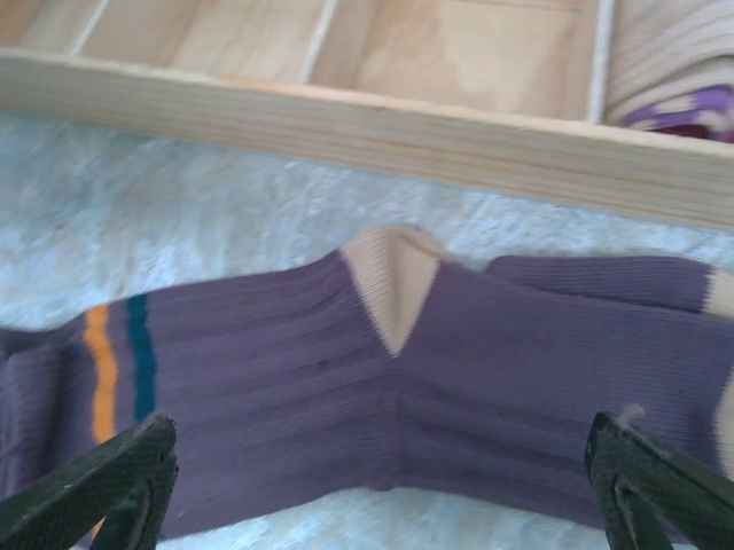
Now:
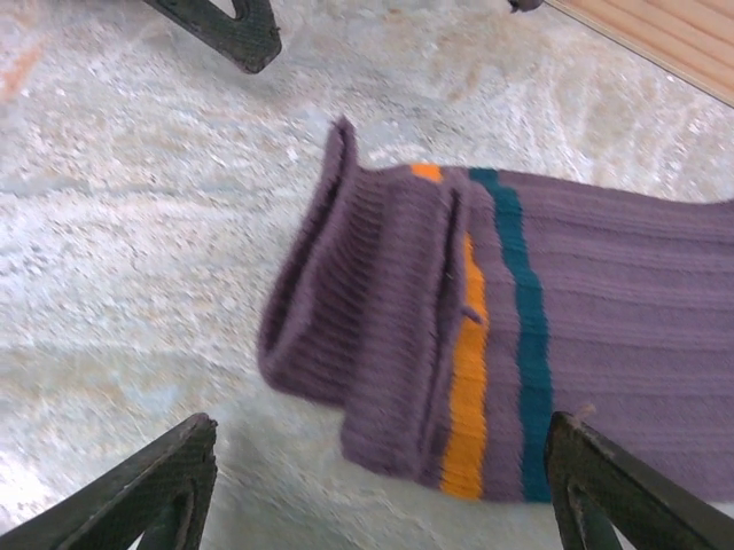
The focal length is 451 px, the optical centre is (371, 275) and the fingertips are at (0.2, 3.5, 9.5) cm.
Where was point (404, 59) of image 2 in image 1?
[76, 273]
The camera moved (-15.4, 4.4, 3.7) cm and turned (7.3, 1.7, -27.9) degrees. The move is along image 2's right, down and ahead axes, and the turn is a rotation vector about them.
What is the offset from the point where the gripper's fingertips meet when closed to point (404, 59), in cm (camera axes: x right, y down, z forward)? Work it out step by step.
In image 1: (76, 273)
Lens distortion: small
Without the rotation = (76, 273) rotated by (-7.3, -1.7, 27.9) degrees = (83, 186)
Shift in x = 83 - 404 = -321 px
Pixels from centre = 83 - 371 = -288 px
Depth = (focal length * move right - pixels from centre * move ahead) / shift = (451 * (-15.4) - (-288) * 3.7) / (-321) = (-6945.4 - (-1065.6)) / (-321) = -5879.8 / (-321) = 18.3 cm
Right of the camera = (x - centre x) * depth / focal length = (404 - 371) * 18.3 / 451 = 1.3 cm
Down from the camera = (y - centre y) * depth / focal length = (59 - 275) * 18.3 / 451 = -8.8 cm
Offset = (right, down, depth) - fingertips = (1.3, -8.8, 18.3) - (0.2, 3.5, 9.5) = (1.1, -12.3, 8.8) cm
Is that point where the fingertips would close? no
